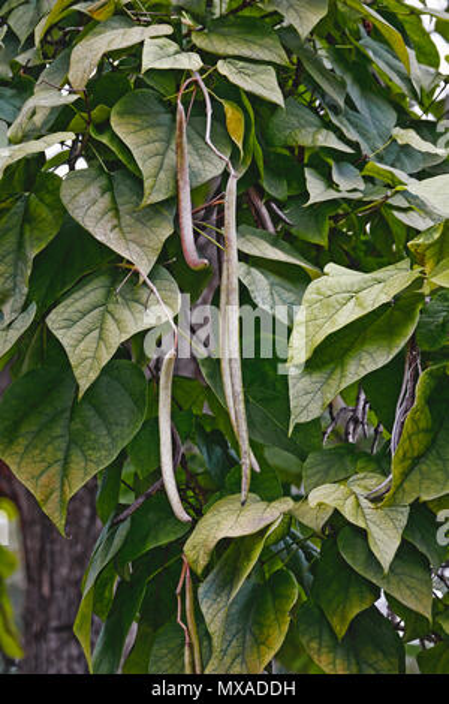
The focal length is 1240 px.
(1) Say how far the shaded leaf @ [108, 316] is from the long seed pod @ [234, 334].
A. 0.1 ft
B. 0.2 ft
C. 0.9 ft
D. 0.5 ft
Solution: D
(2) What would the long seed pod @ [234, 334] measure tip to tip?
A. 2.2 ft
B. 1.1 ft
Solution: B
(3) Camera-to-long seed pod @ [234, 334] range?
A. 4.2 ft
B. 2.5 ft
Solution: A
